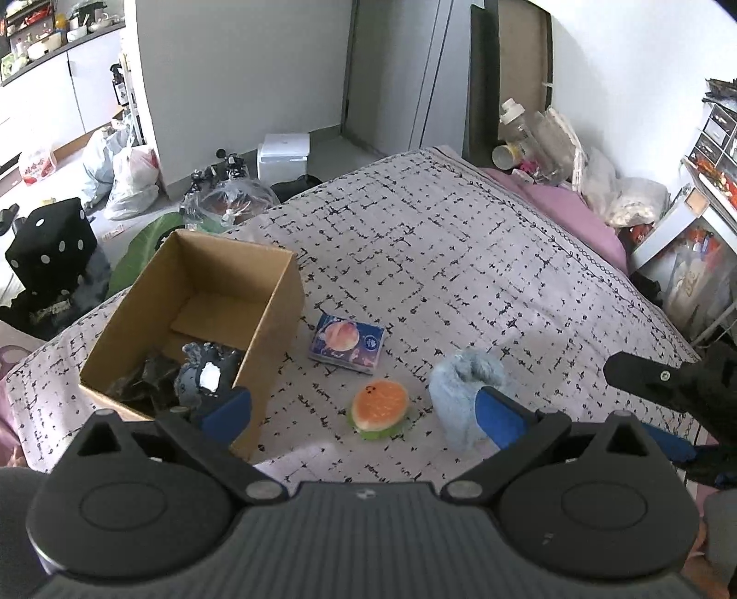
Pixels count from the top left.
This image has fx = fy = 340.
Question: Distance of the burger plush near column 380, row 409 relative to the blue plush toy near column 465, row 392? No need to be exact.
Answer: around 3 inches

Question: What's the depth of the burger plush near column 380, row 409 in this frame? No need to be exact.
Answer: around 12 inches

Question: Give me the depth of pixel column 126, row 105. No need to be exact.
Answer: around 40 inches

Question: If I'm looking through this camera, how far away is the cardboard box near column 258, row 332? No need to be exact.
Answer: around 10 inches

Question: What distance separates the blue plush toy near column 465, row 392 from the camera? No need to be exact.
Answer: around 11 inches

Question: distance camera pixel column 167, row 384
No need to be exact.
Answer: around 11 inches

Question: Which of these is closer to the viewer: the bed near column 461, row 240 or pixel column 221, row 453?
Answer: pixel column 221, row 453

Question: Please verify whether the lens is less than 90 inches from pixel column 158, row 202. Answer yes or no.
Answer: yes

